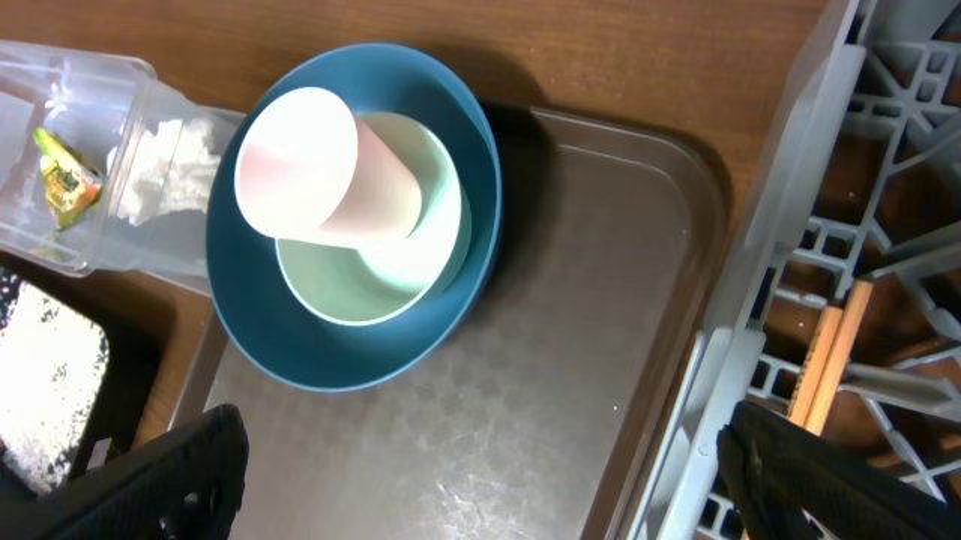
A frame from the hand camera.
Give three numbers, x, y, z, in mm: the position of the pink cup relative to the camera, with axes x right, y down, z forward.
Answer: -71, -38, 228
